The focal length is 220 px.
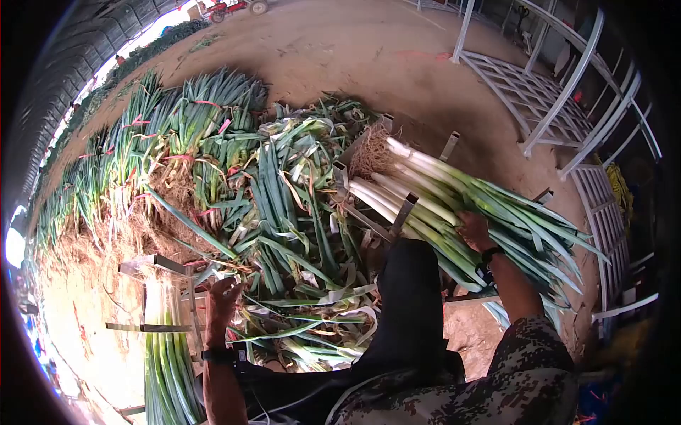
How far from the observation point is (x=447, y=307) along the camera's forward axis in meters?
0.740

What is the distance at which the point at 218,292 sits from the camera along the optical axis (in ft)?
1.320

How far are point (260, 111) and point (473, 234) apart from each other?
131.9 cm

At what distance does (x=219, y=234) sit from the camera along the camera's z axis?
2.861 feet

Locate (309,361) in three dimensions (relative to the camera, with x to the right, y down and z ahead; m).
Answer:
(-0.099, 0.545, 0.645)

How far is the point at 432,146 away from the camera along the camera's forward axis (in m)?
1.092

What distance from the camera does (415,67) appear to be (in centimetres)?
151.7

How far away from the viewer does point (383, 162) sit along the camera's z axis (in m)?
0.740

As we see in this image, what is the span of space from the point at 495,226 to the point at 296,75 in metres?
1.679

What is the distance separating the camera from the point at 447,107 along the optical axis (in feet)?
4.316

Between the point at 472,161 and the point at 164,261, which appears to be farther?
the point at 472,161

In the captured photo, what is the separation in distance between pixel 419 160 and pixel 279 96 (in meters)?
1.121

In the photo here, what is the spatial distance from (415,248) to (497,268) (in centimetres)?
20.9

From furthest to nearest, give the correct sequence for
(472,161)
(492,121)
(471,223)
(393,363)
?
(492,121) > (472,161) > (471,223) > (393,363)

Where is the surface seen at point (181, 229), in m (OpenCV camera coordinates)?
(-0.764, 0.091, 0.863)

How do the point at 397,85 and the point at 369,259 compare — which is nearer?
the point at 369,259

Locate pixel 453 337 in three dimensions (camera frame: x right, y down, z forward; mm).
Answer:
(477, 519, 691)

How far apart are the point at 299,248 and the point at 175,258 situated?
27.77 inches

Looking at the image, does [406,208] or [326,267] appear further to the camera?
[326,267]

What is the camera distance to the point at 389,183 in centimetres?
72.0

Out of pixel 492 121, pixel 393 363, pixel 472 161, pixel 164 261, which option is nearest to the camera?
pixel 393 363

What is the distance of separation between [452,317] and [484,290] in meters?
0.286

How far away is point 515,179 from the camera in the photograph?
1019 mm
